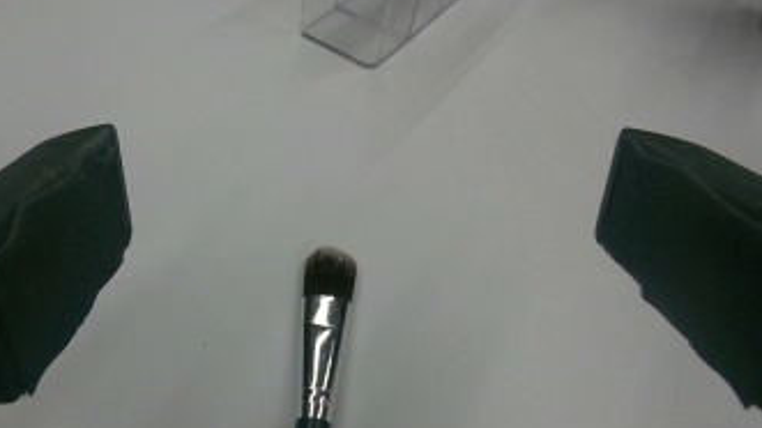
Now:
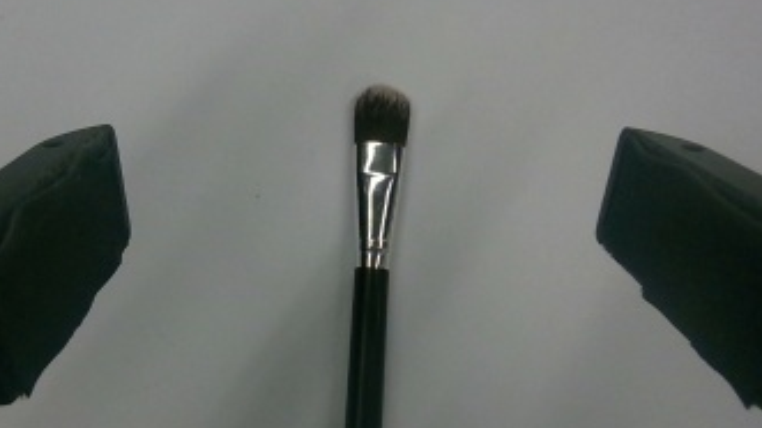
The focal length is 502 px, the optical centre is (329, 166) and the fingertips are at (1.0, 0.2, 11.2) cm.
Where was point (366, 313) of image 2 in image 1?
out of view
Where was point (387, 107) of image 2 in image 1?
[335, 265]
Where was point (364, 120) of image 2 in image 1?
[313, 276]
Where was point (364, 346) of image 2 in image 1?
out of view
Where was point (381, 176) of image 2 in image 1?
[326, 328]
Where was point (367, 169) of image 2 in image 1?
[314, 320]
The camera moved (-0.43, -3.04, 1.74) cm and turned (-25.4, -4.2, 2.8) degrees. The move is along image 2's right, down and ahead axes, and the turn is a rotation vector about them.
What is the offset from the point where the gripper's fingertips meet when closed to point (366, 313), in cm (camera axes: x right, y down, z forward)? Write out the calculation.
Match in image 1: out of view, so can't triangulate
Estimated depth ≈ 16.8 cm
Right of the camera = (x - centre x) * depth / focal length = (366 - 329) * 16.8 / 502 = 1.2 cm
Down from the camera = (y - centre y) * depth / focal length = (313 - 166) * 16.8 / 502 = 4.9 cm
Offset = (right, down, depth) - fingertips = (1.2, 4.9, 16.8) - (1.0, 0.2, 11.2) = (0.2, 4.7, 5.6) cm
Would the fingertips close on that exact spot? no
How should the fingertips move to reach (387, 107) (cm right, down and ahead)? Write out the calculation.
Match in image 1: (335, 265)
Lens distortion: small
Corrected for the turn = (335, 265) rotated by (25.4, 4.2, -2.8) degrees = (372, 37)
Parallax in y = 37 - 107 = -70 px
Pixels from centre = 37 - 166 = -129 px
Depth = (focal length * move down - pixels from centre * move ahead) / parallax = (502 * (-3.04) - (-129) * 1.74) / (-70) = (-1526.08 - (-224.46)) / (-70) = -1301.62 / (-70) = 18.6 cm
Right of the camera = (x - centre x) * depth / focal length = (387 - 329) * 18.6 / 502 = 2.1 cm
Down from the camera = (y - centre y) * depth / focal length = (107 - 166) * 18.6 / 502 = -2.2 cm
Offset = (right, down, depth) - fingertips = (2.1, -2.2, 18.6) - (1.0, 0.2, 11.2) = (1.1, -2.4, 7.4) cm
Would the fingertips close on that exact spot? no
